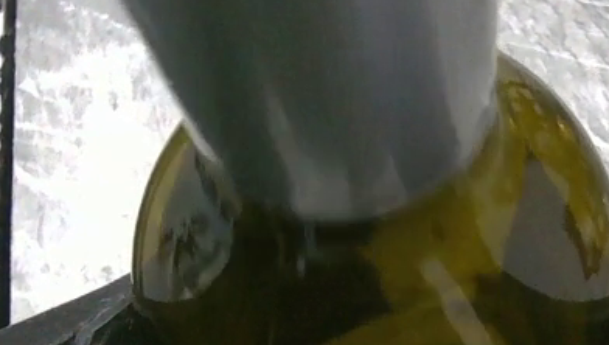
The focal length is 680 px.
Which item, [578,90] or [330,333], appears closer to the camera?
[330,333]

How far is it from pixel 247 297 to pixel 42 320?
3.4 centimetres

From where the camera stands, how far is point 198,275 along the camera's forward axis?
0.314 feet

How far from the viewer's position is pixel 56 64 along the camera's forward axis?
0.330 m

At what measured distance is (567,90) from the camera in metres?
0.306

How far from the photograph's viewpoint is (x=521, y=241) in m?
0.089

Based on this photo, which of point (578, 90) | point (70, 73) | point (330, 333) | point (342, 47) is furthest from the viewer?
point (70, 73)

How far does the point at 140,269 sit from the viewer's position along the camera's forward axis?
11.0 centimetres

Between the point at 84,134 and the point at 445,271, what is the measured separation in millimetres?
260

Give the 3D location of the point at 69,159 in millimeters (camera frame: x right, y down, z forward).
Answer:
(-100, -6, 314)

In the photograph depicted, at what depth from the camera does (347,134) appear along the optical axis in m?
0.068

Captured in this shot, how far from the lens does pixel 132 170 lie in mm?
310

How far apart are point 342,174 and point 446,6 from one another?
0.022 metres

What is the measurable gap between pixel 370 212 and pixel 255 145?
0.67 inches

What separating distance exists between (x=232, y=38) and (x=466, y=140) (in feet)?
0.108

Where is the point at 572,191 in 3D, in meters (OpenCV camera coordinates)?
(0.039, 0.003, 0.094)

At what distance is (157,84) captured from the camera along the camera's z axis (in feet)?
1.061

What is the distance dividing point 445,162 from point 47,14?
301mm

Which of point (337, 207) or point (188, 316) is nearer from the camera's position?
point (337, 207)

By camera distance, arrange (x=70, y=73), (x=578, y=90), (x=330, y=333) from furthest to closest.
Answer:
(x=70, y=73) → (x=578, y=90) → (x=330, y=333)

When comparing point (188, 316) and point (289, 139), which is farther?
point (188, 316)

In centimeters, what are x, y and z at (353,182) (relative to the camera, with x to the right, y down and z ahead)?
(0.6, 0.1, 7.4)

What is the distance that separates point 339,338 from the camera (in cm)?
8.8
